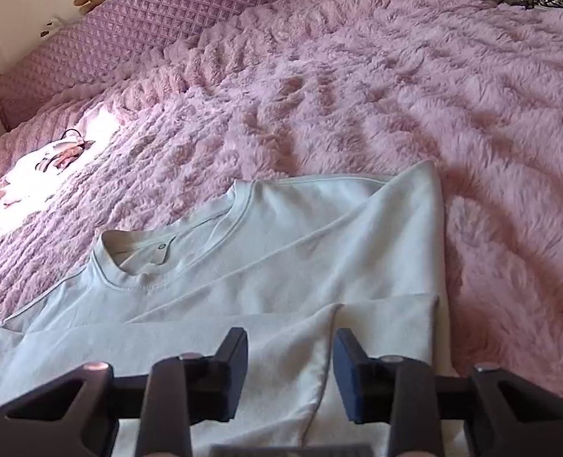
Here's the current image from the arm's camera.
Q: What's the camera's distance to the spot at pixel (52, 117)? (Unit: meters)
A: 1.60 m.
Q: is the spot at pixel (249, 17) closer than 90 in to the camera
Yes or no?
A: Yes.
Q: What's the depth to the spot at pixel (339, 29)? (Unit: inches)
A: 45 in.
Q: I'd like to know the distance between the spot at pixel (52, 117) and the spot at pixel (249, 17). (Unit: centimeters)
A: 90 cm.
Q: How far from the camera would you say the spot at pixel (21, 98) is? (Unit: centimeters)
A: 185 cm.
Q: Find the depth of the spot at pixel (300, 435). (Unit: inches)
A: 7 in.
